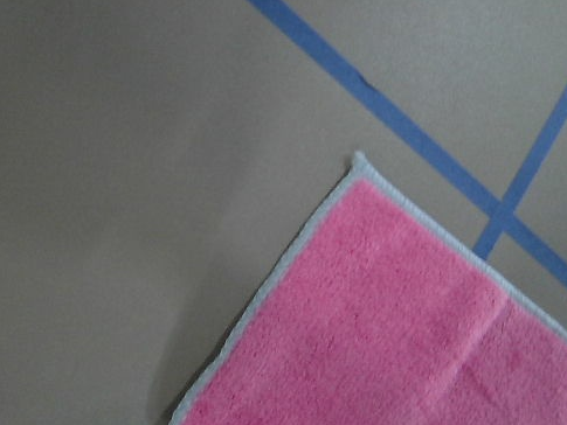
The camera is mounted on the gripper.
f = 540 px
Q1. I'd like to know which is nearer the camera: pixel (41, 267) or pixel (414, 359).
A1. pixel (41, 267)

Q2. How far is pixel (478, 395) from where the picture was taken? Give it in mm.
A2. 271

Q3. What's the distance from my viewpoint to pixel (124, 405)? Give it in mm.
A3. 219

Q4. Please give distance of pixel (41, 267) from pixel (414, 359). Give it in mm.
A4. 170

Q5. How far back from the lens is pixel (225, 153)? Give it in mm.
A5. 227

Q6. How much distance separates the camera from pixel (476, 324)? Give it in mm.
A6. 269

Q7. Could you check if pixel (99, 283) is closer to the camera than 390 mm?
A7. yes

